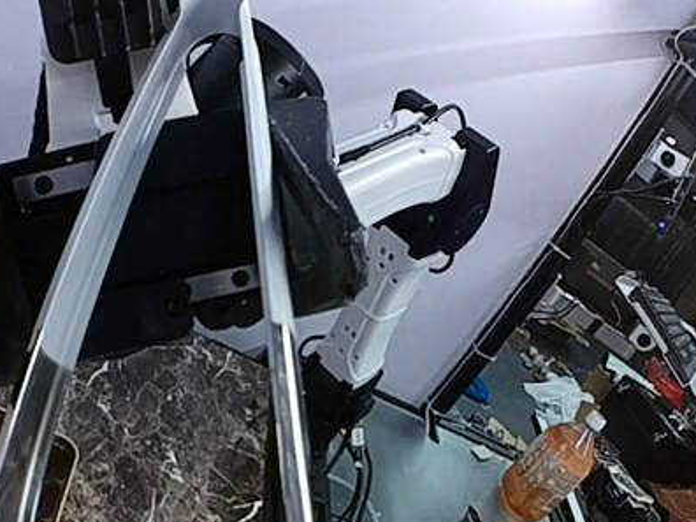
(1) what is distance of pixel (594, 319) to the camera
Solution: 929 millimeters
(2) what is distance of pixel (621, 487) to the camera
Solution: 2899 millimeters
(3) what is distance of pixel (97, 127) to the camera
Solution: 181 millimeters
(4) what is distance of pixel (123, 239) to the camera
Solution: 178 millimeters
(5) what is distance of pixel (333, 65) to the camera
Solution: 765 millimeters
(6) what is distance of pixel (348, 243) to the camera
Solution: 123 millimeters
